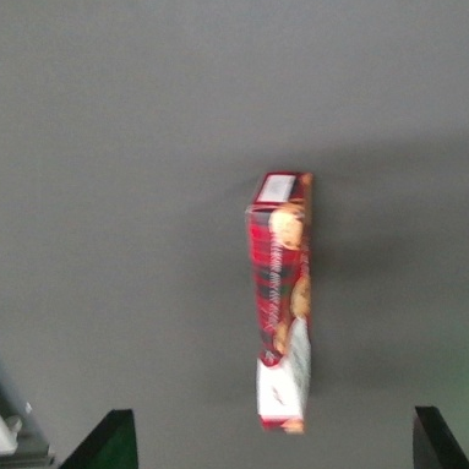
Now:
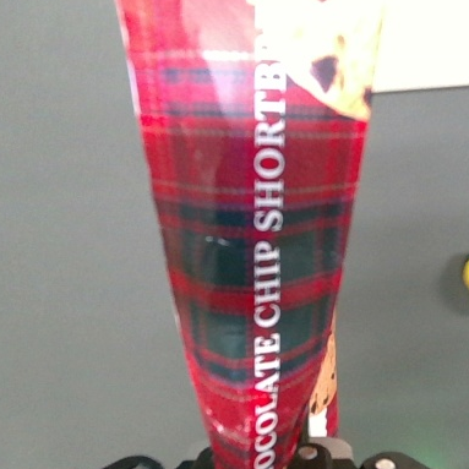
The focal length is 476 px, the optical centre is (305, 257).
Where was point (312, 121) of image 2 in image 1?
moved
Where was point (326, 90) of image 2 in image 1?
moved
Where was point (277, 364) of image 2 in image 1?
moved
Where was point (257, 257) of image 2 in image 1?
moved
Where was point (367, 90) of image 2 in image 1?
moved
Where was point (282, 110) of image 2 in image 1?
moved
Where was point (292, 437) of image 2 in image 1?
on the gripper
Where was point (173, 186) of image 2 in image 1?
moved
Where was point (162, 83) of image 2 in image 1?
moved
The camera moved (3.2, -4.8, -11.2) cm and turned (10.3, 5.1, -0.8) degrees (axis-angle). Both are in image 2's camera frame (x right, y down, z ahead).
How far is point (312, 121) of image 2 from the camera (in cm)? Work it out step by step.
Match in image 1: it moved, so can't triangulate
Estimated depth ≈ 6.2 cm
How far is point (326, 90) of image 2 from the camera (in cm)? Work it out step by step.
Match in image 1: it moved, so can't triangulate
Estimated depth ≈ 6.2 cm
